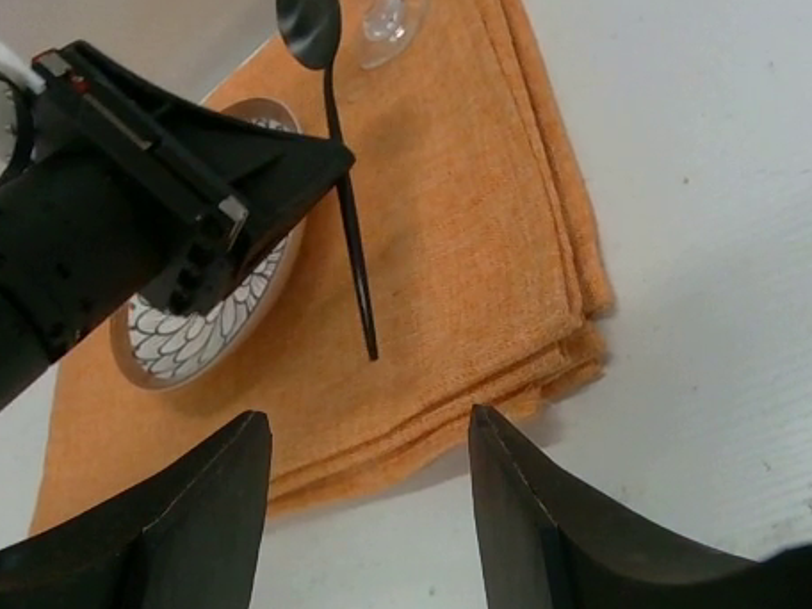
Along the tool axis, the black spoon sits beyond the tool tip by 251 mm.
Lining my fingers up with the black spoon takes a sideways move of 34 mm left.
